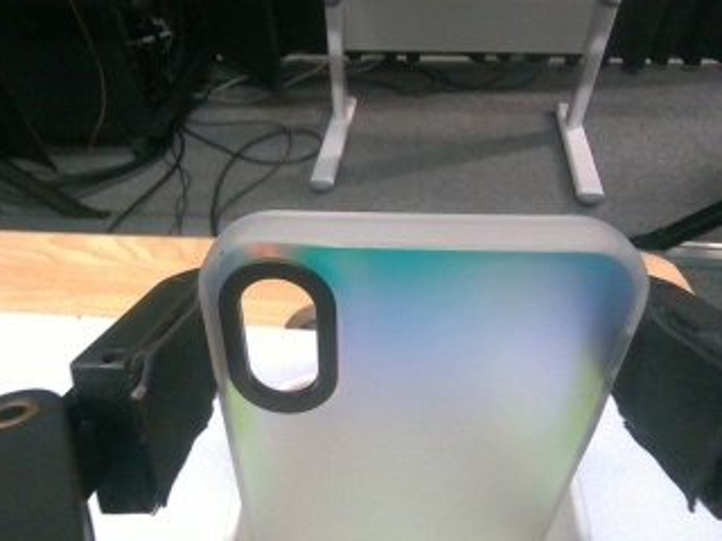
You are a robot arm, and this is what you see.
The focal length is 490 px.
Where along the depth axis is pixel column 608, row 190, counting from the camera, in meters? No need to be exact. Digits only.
1.4

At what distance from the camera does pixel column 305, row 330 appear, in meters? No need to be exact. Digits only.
0.3

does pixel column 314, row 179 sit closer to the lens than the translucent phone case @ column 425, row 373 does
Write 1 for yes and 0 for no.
0

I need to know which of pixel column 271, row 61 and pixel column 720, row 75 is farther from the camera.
pixel column 720, row 75

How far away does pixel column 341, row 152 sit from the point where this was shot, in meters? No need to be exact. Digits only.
1.5

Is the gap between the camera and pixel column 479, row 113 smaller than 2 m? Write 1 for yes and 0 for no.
1

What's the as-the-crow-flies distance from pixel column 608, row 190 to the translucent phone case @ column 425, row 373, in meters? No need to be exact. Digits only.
1.5

